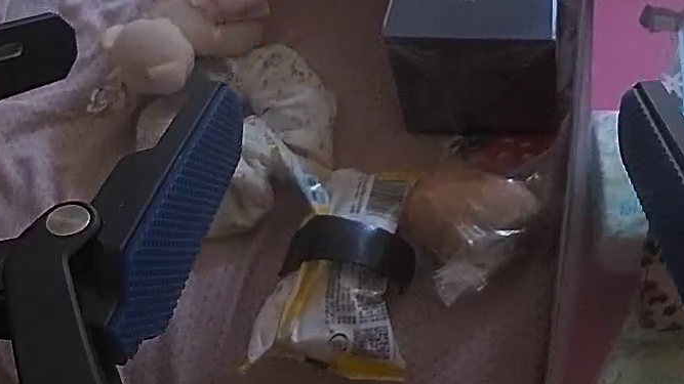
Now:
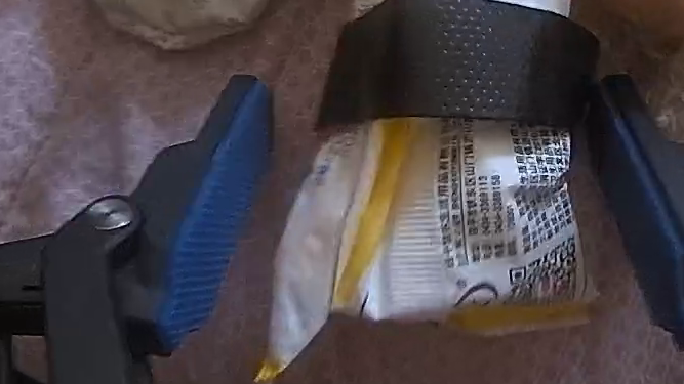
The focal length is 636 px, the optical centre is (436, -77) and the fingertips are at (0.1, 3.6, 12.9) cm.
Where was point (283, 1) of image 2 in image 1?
[267, 220]
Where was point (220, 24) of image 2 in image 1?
[237, 226]
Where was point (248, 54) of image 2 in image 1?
[247, 242]
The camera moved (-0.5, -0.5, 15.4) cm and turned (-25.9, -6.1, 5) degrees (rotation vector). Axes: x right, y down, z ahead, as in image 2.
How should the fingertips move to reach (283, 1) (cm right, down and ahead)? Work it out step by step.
Same point in image 1: (267, 220)
Lens distortion: too large to triangulate
Depth ≈ 13.3 cm
Right of the camera = (x - centre x) × depth / focal length = (283 - 436) × 13.3 / 636 = -3.2 cm
Down from the camera = (y - centre y) × depth / focal length = (1 - (-77)) × 13.3 / 636 = 1.6 cm
From the fingertips = (right, down, depth) - fingertips = (-3.2, 1.6, 13.3) - (0.1, 3.6, 12.9) = (-3.3, -2.0, 0.4) cm
Between the fingers? maybe
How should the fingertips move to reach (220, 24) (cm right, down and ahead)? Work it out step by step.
Same point in image 1: (237, 226)
Lens distortion: too large to triangulate
Depth ≈ 12.9 cm
Right of the camera ≈ -4.6 cm
Down from the camera ≈ 2.2 cm
From the fingertips = (right, down, depth) - fingertips = (-4.6, 2.2, 12.9) - (0.1, 3.6, 12.9) = (-4.7, -1.4, 0.0) cm
Between the fingers? maybe
